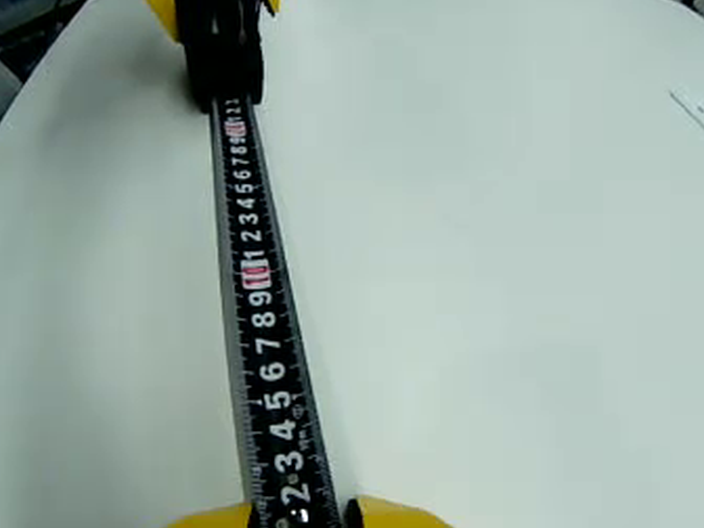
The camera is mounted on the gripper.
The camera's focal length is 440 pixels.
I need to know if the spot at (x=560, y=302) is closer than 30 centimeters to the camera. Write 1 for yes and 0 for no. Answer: 1
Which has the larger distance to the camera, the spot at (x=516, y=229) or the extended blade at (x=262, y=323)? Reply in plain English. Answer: Farther: the spot at (x=516, y=229)
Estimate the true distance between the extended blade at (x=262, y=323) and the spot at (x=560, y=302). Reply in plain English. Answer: It comes to 12.2 centimeters.
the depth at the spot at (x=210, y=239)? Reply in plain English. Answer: The spot at (x=210, y=239) sits about 18.8 centimeters away.
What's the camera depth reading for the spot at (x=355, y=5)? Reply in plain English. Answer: About 36.9 centimeters.
